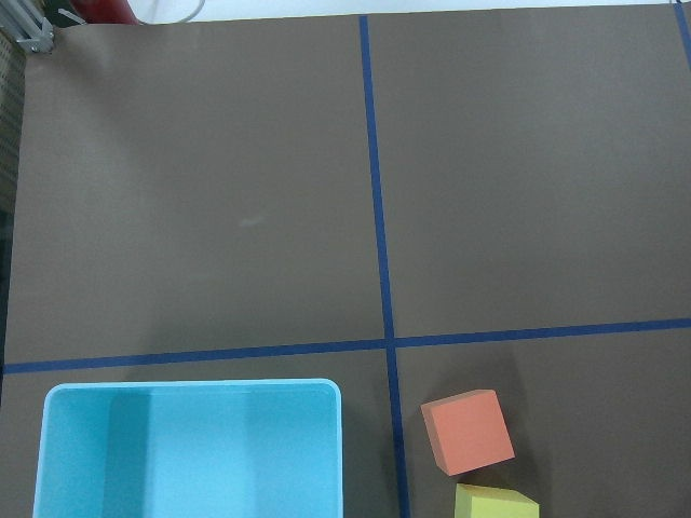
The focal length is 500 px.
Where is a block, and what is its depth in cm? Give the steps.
Pixel: (466, 426)
Endpoints: (456, 395), (478, 467)
Apparent span = sqrt((478 - 456)^2 + (467 - 395)^2) = 75 px
Actual span: about 6.5 cm
Depth = focal length * actual span / apparent span = 500 * 6.5 / 75 = 43.3 cm
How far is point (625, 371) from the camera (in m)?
0.528
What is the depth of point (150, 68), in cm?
59.9
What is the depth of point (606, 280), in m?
0.550
